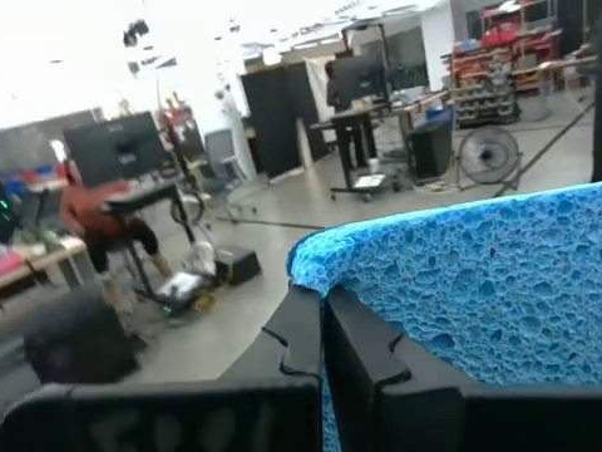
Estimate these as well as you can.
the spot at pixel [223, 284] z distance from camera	3.3 metres
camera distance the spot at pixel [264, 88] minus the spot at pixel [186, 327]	2.3 metres
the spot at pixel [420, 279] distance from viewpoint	0.1 metres
